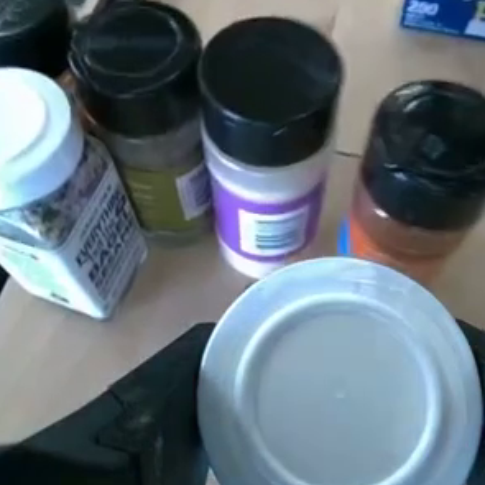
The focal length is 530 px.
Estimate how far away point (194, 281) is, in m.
0.252
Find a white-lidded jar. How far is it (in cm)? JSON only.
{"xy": [25, 175], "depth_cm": 14.7}
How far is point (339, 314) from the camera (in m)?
0.088
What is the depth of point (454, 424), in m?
0.081
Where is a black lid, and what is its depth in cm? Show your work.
Pixel: (268, 68)
Edges: (203, 91), (337, 91)
Span in the image = 337 - 203 = 134 px
Real span ~ 4.0 cm
Depth = focal length * real span / span in the image = 530 * 4.0 / 134 = 15.8 cm
